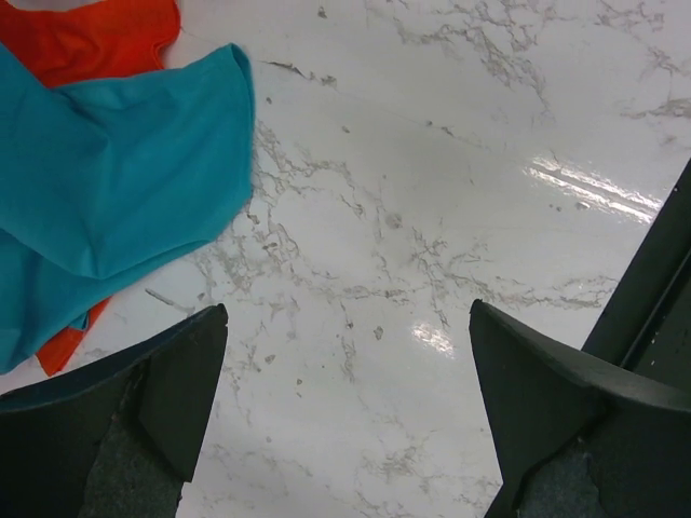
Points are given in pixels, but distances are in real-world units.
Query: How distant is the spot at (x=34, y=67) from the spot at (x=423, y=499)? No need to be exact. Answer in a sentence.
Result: The vector from the spot at (x=423, y=499) to the spot at (x=34, y=67) has a length of 0.53 m.
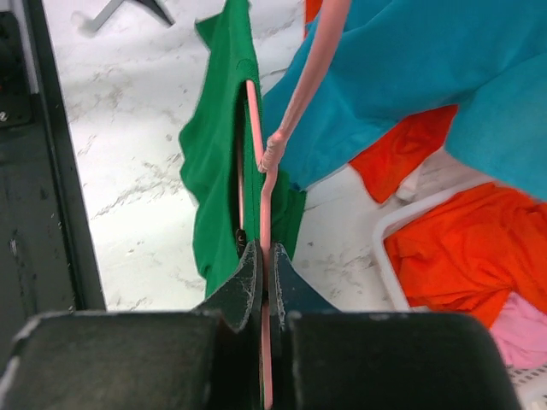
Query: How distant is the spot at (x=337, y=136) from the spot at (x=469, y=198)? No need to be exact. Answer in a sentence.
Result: The vector from the spot at (x=469, y=198) to the spot at (x=337, y=136) has a length of 0.21 m.
